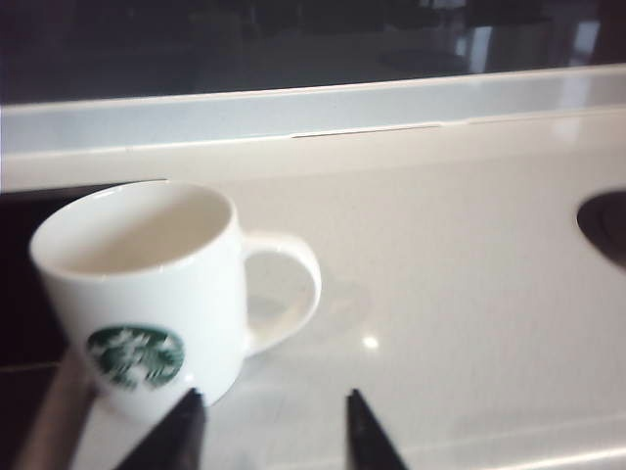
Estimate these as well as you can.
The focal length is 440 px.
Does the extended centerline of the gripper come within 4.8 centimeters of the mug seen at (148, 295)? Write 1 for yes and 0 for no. 0
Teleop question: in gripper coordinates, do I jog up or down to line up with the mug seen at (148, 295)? Go down.
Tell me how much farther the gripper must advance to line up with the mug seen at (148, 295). That'd be 67 millimeters.
